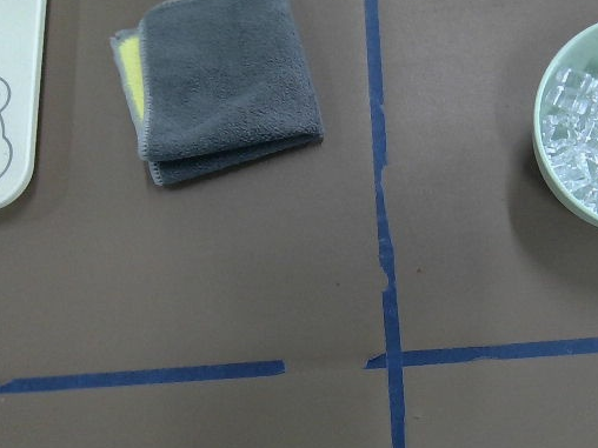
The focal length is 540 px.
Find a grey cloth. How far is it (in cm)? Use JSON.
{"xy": [230, 92], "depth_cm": 37.3}
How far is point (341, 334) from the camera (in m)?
0.360
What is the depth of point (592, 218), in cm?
31.0
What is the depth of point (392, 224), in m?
0.369
